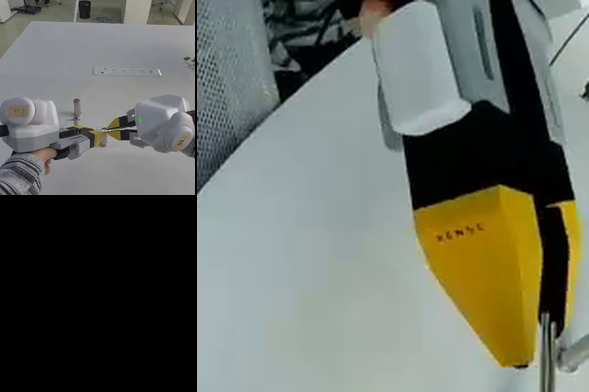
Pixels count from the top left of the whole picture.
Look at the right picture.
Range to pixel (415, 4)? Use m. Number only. 0.097
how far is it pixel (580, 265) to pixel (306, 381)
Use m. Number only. 0.227
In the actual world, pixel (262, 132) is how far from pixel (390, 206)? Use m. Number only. 0.120
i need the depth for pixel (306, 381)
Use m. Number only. 0.192
